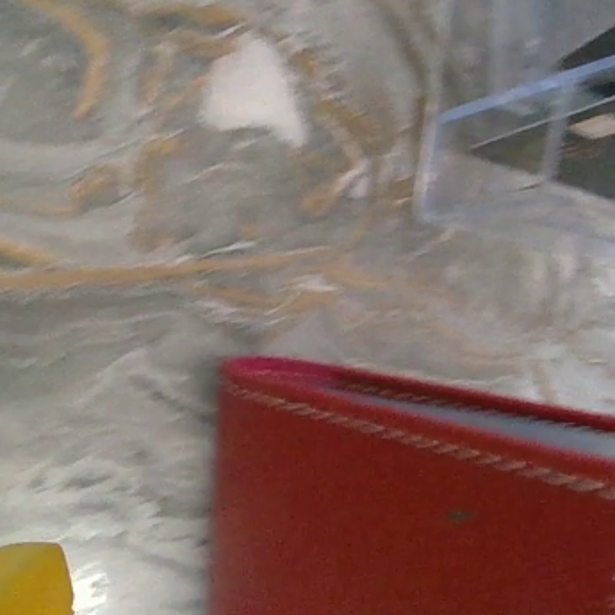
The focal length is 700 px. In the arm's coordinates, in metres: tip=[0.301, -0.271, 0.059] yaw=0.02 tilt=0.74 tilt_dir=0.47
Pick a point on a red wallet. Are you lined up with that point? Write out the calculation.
Red wallet: pixel (435, 555)
Where the gripper would land if it went straight down: (184, 487)
Gap right in the image ≈ 0.014 m
Gap up in the image ≈ 0.001 m
Image right, in the arm's axes = (cos(yaw), sin(yaw)) = (cos(0.02), sin(0.02)) = (1.000, 0.020)
Image up, in the arm's axes = (-sin(yaw), cos(yaw)) = (-0.020, 1.000)
Move = gap right × image right + gap up × image up = 0.014 × (1.000, 0.020) + 0.001 × (-0.020, 1.000) = (0.014, 0.001) m
New position = tip + move = (0.301, -0.271) + (0.014, 0.001) = (0.315, -0.270) m
Distance to move = √(0.014² + 0.001²) = 0.014 m
Lined up (within 0.02 m)? 0.014 < 0.02, so yes
